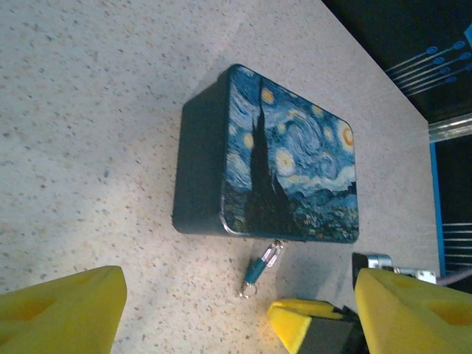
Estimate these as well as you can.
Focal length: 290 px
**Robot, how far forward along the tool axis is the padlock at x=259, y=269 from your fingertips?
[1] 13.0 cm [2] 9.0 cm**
1

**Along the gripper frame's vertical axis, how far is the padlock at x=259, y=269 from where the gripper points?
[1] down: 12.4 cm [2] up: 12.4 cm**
1

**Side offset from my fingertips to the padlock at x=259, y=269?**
right: 1.8 cm

